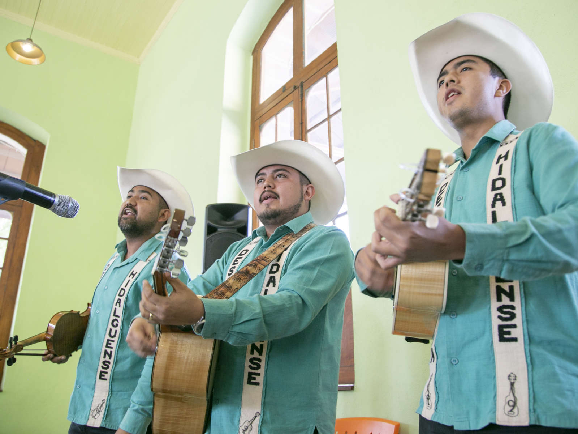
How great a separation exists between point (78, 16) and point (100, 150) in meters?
1.86

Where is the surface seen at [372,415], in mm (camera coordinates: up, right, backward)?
(-937, 397, -2232)

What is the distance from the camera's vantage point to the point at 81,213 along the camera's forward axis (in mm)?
6014

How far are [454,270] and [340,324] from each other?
62 cm

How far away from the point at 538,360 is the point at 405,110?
1712mm

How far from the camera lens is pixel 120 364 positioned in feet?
6.77

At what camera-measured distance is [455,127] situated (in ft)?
4.65

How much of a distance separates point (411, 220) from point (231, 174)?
3603mm

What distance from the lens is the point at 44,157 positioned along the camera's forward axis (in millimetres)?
6039

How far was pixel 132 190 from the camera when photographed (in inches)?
109

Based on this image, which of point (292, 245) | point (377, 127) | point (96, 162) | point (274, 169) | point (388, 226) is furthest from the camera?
point (96, 162)

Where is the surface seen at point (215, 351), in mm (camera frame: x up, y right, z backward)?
(-427, -233, -1514)

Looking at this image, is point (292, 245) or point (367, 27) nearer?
point (292, 245)

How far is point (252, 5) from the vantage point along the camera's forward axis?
15.3 ft

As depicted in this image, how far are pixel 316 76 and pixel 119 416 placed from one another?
9.13ft

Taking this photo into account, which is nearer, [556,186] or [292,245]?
[556,186]

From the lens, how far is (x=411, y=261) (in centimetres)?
97

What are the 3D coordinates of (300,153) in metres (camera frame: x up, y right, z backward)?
(0.28, 0.05, -2.09)

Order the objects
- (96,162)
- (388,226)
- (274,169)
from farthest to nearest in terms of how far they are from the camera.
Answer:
(96,162) → (274,169) → (388,226)

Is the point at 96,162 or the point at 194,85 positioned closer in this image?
the point at 194,85

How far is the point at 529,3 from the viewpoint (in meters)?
1.96

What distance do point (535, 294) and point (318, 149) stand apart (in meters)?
1.28

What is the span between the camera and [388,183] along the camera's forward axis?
7.90ft
